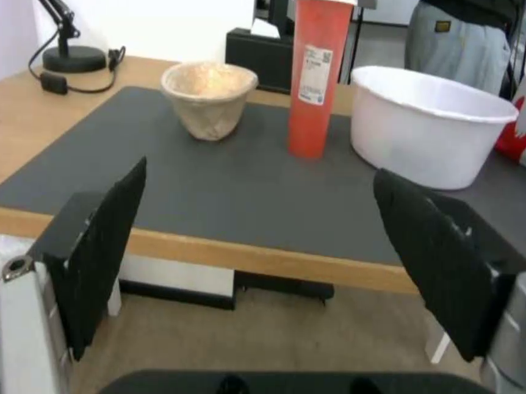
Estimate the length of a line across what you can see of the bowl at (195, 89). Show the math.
True span ≈ 13.3 cm
Edge pixels: (163, 73), (242, 113)
Span in the image = √((242 − 163)² + (113 − 73)²) = 89 px
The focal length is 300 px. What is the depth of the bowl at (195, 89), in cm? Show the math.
Depth = focal length × true span / span in the image = 300 × 13.3 / 89 = 44.8 cm
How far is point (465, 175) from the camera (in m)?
0.41
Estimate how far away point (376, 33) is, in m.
3.00
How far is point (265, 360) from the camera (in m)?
1.10
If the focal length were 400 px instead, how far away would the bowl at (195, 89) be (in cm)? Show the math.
Depth = focal length × true span / span in the image = 400 × 13.3 / 89 = 59.8 cm
